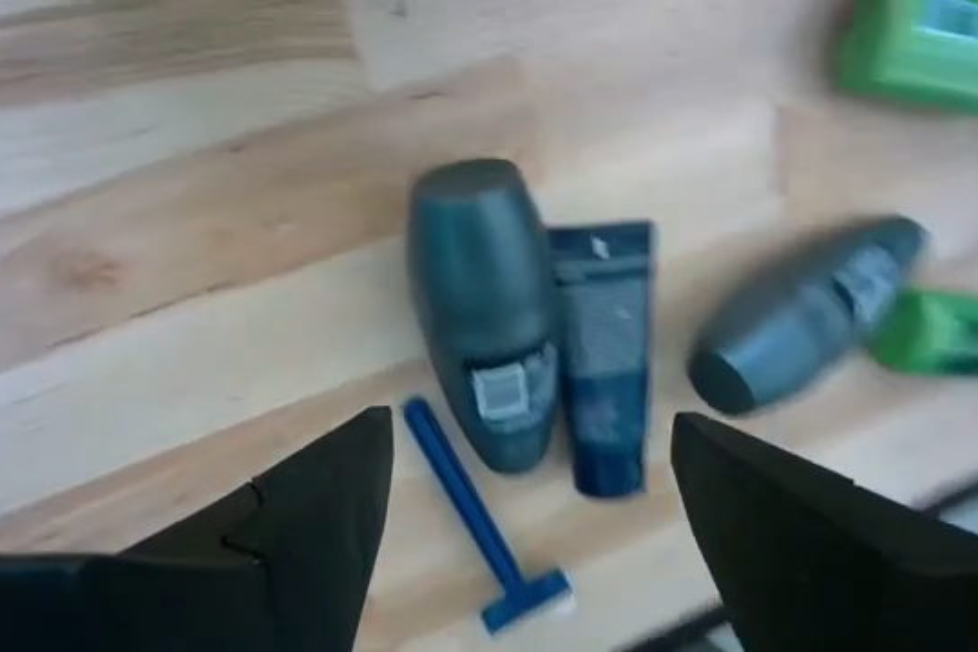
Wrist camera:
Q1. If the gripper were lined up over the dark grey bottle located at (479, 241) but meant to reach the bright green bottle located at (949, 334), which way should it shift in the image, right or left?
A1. right

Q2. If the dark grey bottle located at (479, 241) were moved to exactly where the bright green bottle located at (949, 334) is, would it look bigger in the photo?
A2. no

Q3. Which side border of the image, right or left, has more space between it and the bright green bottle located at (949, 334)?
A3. left

